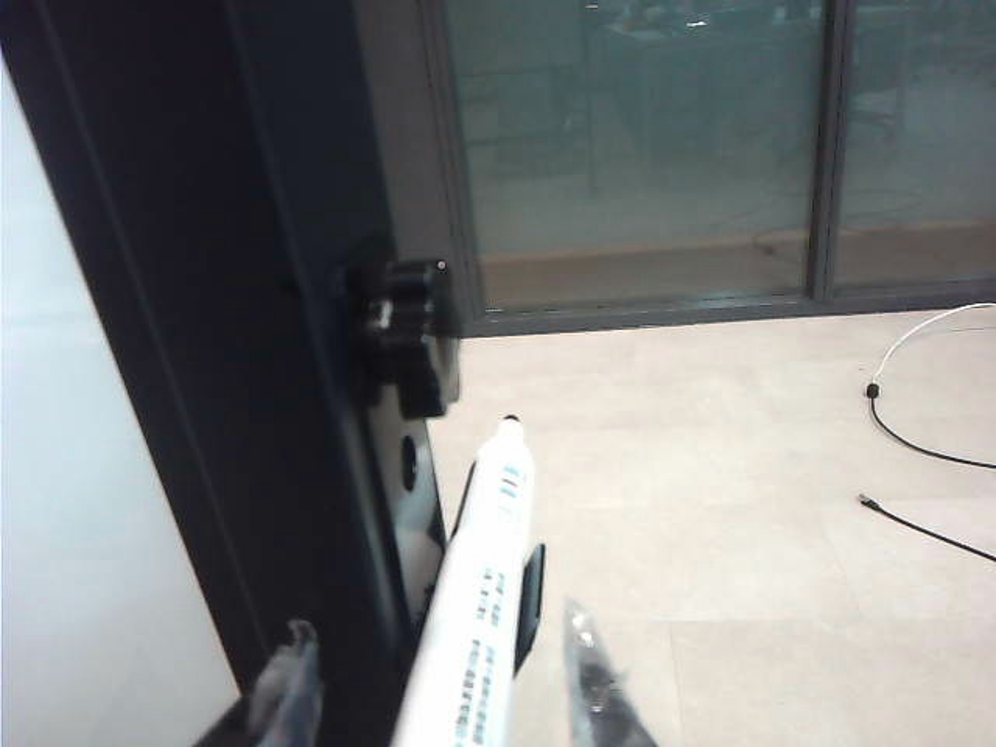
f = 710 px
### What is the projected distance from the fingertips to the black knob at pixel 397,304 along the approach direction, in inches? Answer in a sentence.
Along the gripper's pointing direction, the black knob at pixel 397,304 lies ahead of the fingertips by 0.7 inches.

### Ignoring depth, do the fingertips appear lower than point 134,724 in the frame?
No.

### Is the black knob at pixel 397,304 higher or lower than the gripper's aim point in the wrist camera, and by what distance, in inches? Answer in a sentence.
For the arm to point straight at the black knob at pixel 397,304, its up/down shift in the gripper's own frame is 1.7 inches up.

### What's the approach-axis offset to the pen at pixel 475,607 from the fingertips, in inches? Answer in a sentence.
Along where the gripper points, the separation between its tips and the pen at pixel 475,607 is 0.5 inches.

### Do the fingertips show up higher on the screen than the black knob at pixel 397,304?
No.

